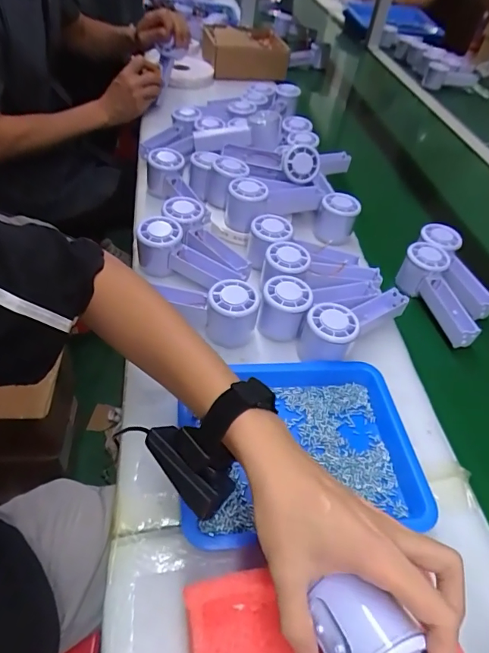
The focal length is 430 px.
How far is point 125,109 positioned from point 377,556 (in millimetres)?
837

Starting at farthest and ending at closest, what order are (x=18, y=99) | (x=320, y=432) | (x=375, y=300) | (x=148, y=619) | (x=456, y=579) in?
(x=18, y=99) > (x=375, y=300) > (x=320, y=432) > (x=148, y=619) > (x=456, y=579)

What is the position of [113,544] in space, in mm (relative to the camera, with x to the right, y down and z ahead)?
(-108, 179, 360)

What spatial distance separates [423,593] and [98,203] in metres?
0.854

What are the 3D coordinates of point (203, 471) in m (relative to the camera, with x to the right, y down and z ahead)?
(-0.028, 0.099, 0.299)

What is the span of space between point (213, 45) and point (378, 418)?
3.168 ft

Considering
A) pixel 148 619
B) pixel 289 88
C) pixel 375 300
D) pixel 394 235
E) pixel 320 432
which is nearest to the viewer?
pixel 148 619

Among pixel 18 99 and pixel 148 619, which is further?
pixel 18 99

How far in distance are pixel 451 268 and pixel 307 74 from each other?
0.920 m

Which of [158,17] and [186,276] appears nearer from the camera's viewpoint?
[186,276]

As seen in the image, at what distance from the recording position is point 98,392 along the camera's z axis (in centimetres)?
127.6

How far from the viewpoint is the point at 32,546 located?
507mm

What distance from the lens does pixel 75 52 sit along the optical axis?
38.00 inches

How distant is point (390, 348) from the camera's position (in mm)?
543

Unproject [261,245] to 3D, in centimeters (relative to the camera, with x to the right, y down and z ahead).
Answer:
(2.3, -10.6, 56.4)

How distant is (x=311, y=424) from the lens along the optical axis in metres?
0.450

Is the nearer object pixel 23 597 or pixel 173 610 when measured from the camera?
pixel 173 610

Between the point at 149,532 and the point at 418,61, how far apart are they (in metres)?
1.403

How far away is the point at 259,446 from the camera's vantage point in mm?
292

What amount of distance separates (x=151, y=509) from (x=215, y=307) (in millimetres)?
207

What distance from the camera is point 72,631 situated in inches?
20.25

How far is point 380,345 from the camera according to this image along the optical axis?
1.772ft

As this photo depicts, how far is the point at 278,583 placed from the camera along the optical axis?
0.264m
